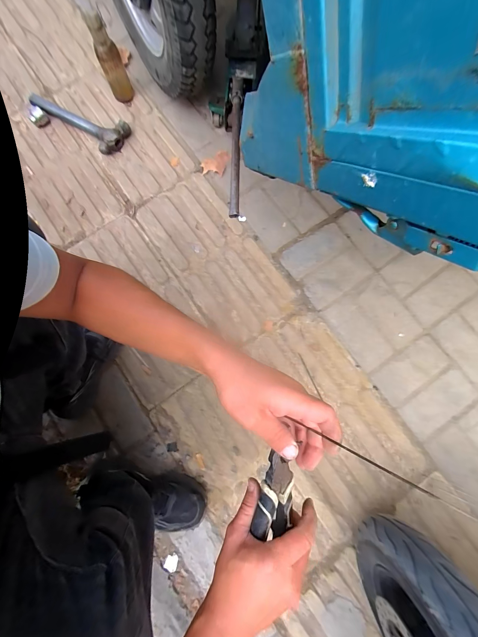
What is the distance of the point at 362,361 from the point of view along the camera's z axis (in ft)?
2.123

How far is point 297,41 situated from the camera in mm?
251

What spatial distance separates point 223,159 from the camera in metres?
0.743

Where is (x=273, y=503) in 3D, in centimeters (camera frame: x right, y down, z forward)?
(3.5, 19.0, 26.6)

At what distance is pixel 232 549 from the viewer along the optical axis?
0.867ft

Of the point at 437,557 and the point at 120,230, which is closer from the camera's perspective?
the point at 437,557

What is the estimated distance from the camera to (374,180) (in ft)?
0.843

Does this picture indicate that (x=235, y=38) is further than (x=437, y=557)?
Yes

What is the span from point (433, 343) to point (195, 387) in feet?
2.002

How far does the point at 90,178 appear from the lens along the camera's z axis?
74.8 cm

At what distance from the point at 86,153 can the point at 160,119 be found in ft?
0.806

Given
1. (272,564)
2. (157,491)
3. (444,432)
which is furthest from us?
(444,432)

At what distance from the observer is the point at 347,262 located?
0.690 meters

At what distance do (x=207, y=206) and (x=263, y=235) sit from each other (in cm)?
18.5

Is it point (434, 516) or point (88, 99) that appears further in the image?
point (88, 99)

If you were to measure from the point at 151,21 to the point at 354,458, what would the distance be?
1.158m

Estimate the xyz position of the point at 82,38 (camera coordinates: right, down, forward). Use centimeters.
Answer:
(-50.0, -89.6, 82.7)

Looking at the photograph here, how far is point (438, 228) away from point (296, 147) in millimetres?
201

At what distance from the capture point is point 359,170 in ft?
0.873

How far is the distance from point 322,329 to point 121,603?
58.3 cm

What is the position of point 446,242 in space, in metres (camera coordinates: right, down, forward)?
(0.187, -0.069, 0.232)

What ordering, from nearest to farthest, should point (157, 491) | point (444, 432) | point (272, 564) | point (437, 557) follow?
1. point (272, 564)
2. point (437, 557)
3. point (157, 491)
4. point (444, 432)

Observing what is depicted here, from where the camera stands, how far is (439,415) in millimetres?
615
